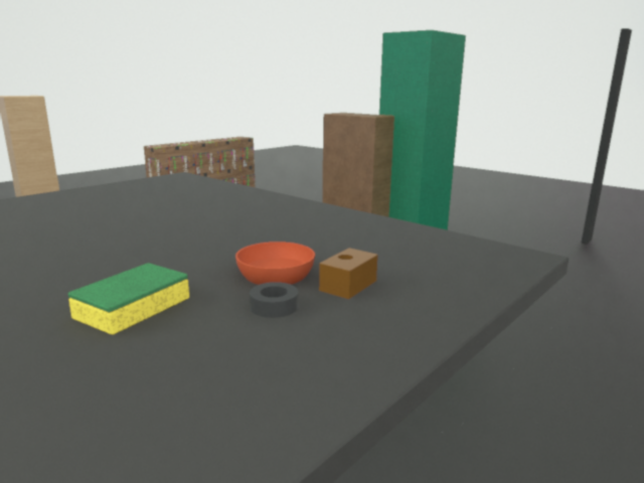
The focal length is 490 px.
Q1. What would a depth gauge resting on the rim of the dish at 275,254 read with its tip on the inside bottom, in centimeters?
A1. around 2.1 cm

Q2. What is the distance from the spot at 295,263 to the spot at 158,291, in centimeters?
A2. around 20.5 cm

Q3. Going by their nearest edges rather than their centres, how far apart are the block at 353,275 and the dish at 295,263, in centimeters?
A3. around 2.7 cm

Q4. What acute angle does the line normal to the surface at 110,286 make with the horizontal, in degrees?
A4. around 90 degrees

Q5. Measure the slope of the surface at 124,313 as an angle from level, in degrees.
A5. around 88 degrees

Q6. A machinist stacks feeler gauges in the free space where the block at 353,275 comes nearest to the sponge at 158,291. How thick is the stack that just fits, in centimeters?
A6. around 15.8 cm

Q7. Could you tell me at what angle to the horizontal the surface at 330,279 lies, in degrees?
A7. around 90 degrees

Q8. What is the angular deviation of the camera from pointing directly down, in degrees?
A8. around 72 degrees

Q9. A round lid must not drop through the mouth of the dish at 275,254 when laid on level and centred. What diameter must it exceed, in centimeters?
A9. around 10.1 cm

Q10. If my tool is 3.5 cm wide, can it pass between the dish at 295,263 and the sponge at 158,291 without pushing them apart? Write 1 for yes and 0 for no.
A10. 1

